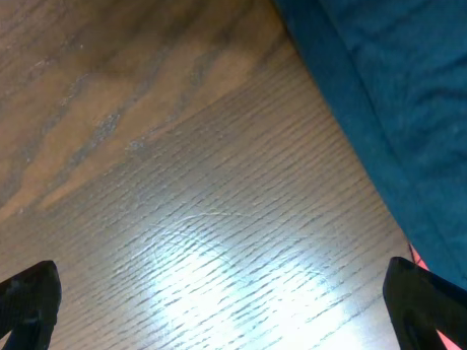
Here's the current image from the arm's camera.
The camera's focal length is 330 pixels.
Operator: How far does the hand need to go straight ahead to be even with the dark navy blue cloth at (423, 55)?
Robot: Roughly 9.7 centimeters.
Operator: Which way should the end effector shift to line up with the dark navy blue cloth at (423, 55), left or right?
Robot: Looks like right.
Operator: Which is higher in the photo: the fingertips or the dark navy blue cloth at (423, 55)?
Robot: The dark navy blue cloth at (423, 55) is higher in the photo.
